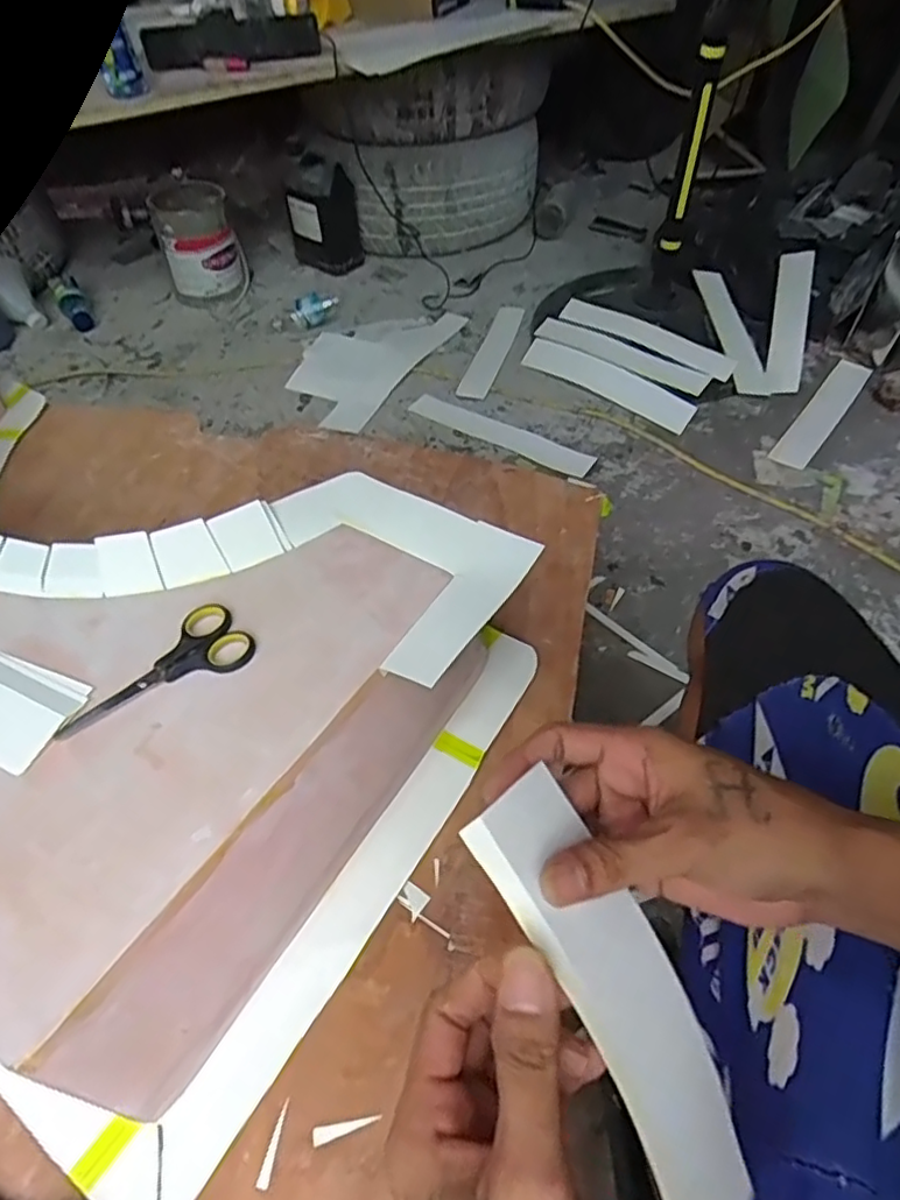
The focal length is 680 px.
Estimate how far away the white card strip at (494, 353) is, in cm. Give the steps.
Endpoints: (517, 307), (468, 399)
True size ≈ 21.7 cm
Size in pixels = sqrt((517 - 468)^2 + (399 - 307)^2) = 104 px
Depth = focal length * true size / size in pixels = 680 * 21.7 / 104 = 141.9 cm
